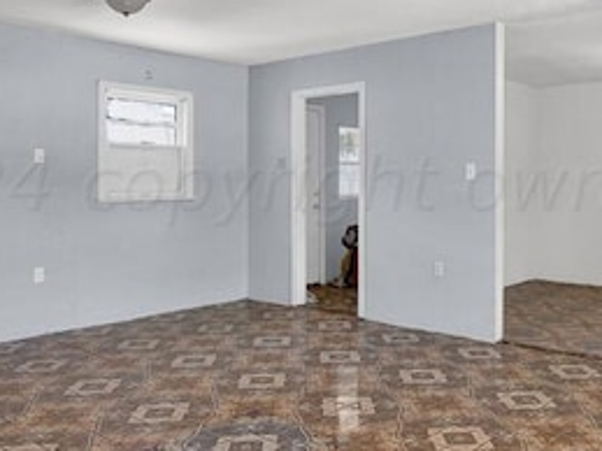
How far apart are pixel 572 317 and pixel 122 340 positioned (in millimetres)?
3950

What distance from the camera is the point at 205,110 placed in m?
6.92

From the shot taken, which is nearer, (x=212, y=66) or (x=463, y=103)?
(x=463, y=103)

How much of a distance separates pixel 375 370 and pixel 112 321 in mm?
2803

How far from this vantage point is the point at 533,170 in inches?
325

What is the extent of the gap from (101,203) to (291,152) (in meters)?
1.82

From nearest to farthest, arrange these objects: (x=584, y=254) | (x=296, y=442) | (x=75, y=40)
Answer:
(x=296, y=442) < (x=75, y=40) < (x=584, y=254)

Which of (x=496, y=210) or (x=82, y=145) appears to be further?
(x=82, y=145)

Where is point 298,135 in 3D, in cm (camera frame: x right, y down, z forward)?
(1, -92, 676)

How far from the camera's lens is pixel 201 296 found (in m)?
6.96

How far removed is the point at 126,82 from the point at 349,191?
3.31 m

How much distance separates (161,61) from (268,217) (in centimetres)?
185

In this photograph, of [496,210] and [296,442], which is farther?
[496,210]

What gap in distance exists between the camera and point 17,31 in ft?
18.6

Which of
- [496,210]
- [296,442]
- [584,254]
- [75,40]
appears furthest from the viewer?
[584,254]

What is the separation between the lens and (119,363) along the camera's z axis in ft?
16.3

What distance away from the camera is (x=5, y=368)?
4.94 metres

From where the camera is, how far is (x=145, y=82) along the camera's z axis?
6462 millimetres

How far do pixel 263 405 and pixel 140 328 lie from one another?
2.42 metres

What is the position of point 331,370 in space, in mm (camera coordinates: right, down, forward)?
(231, 966, 4578)

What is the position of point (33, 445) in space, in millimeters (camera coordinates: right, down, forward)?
(-1243, 1036, 3489)

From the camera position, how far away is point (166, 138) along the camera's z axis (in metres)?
6.72

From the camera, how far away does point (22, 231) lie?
578 cm
